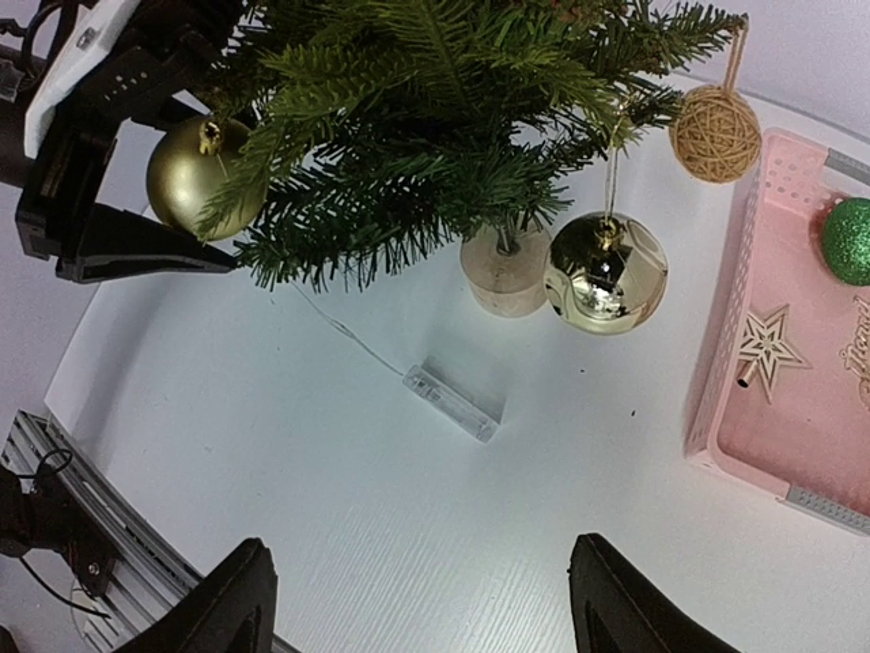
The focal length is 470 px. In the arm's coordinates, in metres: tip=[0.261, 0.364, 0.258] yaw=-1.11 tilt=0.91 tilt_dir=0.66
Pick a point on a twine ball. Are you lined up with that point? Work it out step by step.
Twine ball: at (714, 132)
Going straight down, the gripper lands at: (514, 534)
Error right in the picture ≈ 0.139 m
Error up in the picture ≈ 0.175 m
Picture right, in the arm's axes = (cos(yaw), sin(yaw)) = (cos(-1.11), sin(-1.11)) = (0.445, -0.896)
Picture up, in the arm's axes = (-sin(yaw), cos(yaw)) = (0.896, 0.445)
Move = error right × picture right + error up × picture up = 0.139 × (0.445, -0.896) + 0.175 × (0.896, 0.445) = (0.219, -0.047) m
New position = tip + move = (0.261, 0.364) + (0.219, -0.047) = (0.480, 0.317) m
Length of the move = √(0.219² + (-0.047)²) = 0.224 m
Lined up (within 0.02 m)? 0.224 ≥ 0.02, so no
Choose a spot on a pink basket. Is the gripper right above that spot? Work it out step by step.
Pink basket: at (775, 408)
Going straight down, the gripper lands at: (514, 534)
Error right in the picture ≈ 0.222 m
Error up in the picture ≈ 0.066 m
Picture right, in the arm's axes = (cos(yaw), sin(yaw)) = (cos(-1.11), sin(-1.11)) = (0.445, -0.896)
Picture up, in the arm's axes = (-sin(yaw), cos(yaw)) = (0.896, 0.445)
Move = error right × picture right + error up × picture up = 0.222 × (0.445, -0.896) + 0.066 × (0.896, 0.445) = (0.158, -0.170) m
New position = tip + move = (0.261, 0.364) + (0.158, -0.170) = (0.419, 0.194) m
Length of the move = √(0.158² + (-0.170)²) = 0.232 m
Lined up (within 0.02 m)? 0.232 ≥ 0.02, so no
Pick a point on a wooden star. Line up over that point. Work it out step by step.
Wooden star: at (766, 347)
Going straight down, the gripper lands at: (514, 534)
Error right in the picture ≈ 0.223 m
Error up in the picture ≈ 0.117 m
Picture right, in the arm's axes = (cos(yaw), sin(yaw)) = (cos(-1.11), sin(-1.11)) = (0.445, -0.896)
Picture up, in the arm's axes = (-sin(yaw), cos(yaw)) = (0.896, 0.445)
Move = error right × picture right + error up × picture up = 0.223 × (0.445, -0.896) + 0.117 × (0.896, 0.445) = (0.204, -0.148) m
New position = tip + move = (0.261, 0.364) + (0.204, -0.148) = (0.465, 0.216) m
Length of the move = √(0.204² + (-0.148)²) = 0.252 m
Lined up already (within 0.02 m)? 0.252 ≥ 0.02, so no
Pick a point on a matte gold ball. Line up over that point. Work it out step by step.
Matte gold ball: at (201, 174)
Going straight down, the gripper lands at: (514, 534)
Error right in the picture ≈ -0.086 m
Error up in the picture ≈ 0.132 m
Picture right, in the arm's axes = (cos(yaw), sin(yaw)) = (cos(-1.11), sin(-1.11)) = (0.445, -0.896)
Picture up, in the arm's axes = (-sin(yaw), cos(yaw)) = (0.896, 0.445)
Move = error right × picture right + error up × picture up = -0.086 × (0.445, -0.896) + 0.132 × (0.896, 0.445) = (0.080, 0.136) m
New position = tip + move = (0.261, 0.364) + (0.080, 0.136) = (0.341, 0.500) m
Length of the move = √(0.080² + 0.136²) = 0.158 m
Lined up already (within 0.02 m)? 0.158 ≥ 0.02, so no
